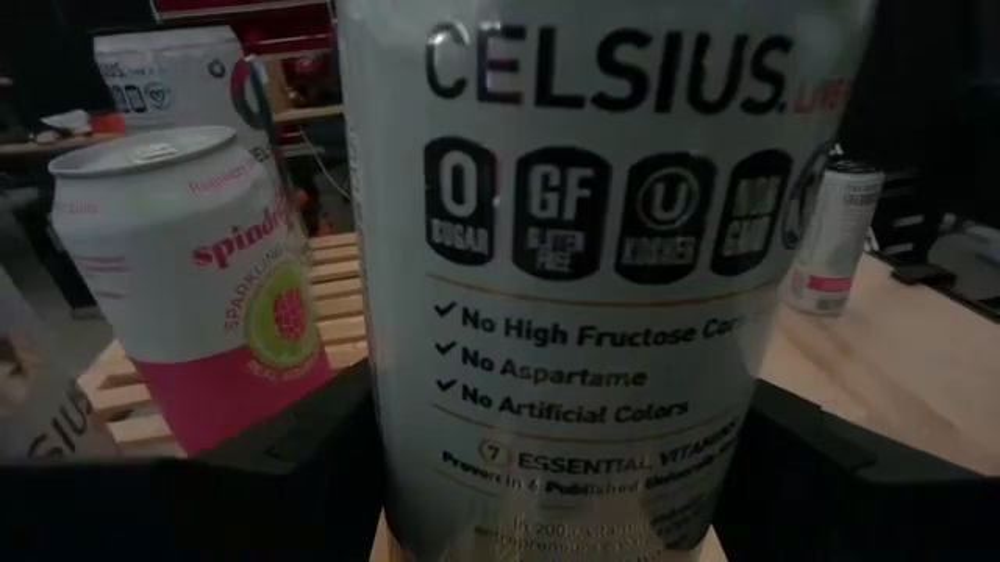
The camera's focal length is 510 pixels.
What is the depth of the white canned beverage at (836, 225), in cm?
50.3
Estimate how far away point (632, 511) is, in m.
0.065
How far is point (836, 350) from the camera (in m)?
0.478
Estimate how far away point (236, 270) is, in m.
0.166
